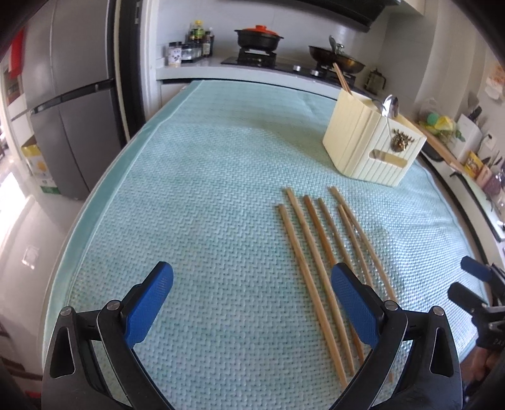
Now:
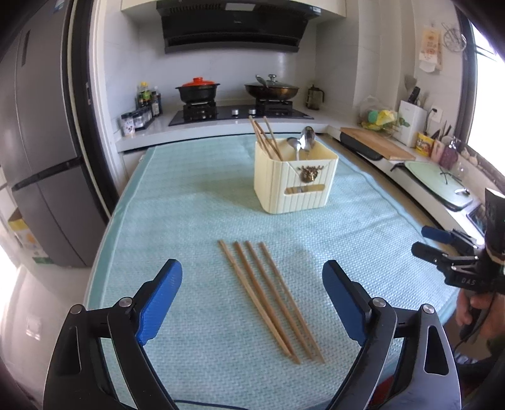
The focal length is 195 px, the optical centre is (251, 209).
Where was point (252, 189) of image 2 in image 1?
[320, 142]
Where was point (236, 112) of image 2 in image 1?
[297, 68]
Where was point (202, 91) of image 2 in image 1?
[263, 39]
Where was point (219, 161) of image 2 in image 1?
[278, 106]
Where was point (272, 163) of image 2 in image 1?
[370, 113]
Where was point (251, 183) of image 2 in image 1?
[317, 135]
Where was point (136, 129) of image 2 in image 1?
[182, 61]
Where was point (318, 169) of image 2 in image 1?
[409, 141]
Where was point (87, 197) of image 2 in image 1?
[110, 124]
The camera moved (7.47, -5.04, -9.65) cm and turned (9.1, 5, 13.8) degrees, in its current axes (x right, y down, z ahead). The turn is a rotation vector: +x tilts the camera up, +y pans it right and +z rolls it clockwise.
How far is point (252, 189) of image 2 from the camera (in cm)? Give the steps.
In image 1: (320, 142)
Lens distortion: too large to triangulate
Depth ≈ 49.0 cm
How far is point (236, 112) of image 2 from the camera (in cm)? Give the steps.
In image 1: (297, 68)
Lens distortion: too large to triangulate
Depth ≈ 86.3 cm
